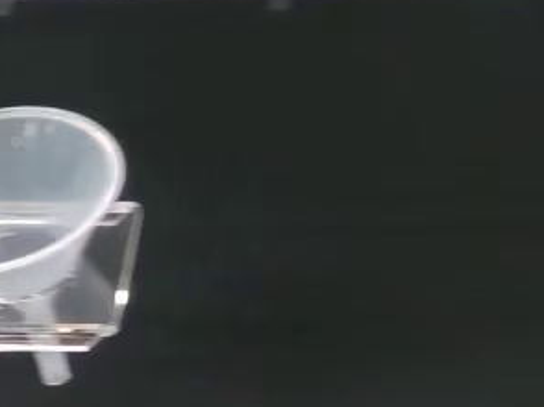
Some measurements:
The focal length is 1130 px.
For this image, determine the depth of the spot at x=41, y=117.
About 43.6 centimeters
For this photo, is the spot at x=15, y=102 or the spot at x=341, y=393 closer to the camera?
The spot at x=341, y=393
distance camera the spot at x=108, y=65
About 89.0 centimeters
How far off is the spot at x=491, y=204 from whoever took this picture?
About 73.6 centimeters
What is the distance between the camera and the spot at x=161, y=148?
About 79.6 centimeters
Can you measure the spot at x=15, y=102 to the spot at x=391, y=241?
About 31.9 centimeters
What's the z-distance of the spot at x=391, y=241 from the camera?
About 70.9 centimeters
